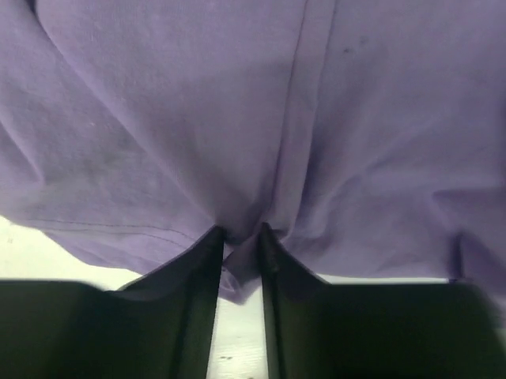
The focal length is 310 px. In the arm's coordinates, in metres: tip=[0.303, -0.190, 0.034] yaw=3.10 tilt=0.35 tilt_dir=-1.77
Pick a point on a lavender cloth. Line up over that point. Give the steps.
Lavender cloth: pixel (341, 122)
Going straight down, the gripper lands at: (240, 220)
Gap right in the image ≈ 0.048 m
Gap up in the image ≈ 0.046 m
Image right, in the arm's axes = (cos(yaw), sin(yaw)) = (cos(3.10), sin(3.10)) = (-0.999, 0.042)
Image up, in the arm's axes = (-sin(yaw), cos(yaw)) = (-0.042, -0.999)
Move = gap right * image right + gap up * image up = 0.048 * (-0.999, 0.042) + 0.046 * (-0.042, -0.999) = (-0.050, -0.044) m
New position = tip + move = (0.303, -0.190) + (-0.050, -0.044) = (0.253, -0.234) m
Length of the move = sqrt((-0.050)^2 + (-0.044)^2) = 0.067 m
Lined up already (within 0.02 m)? 0.067 >= 0.02, so no
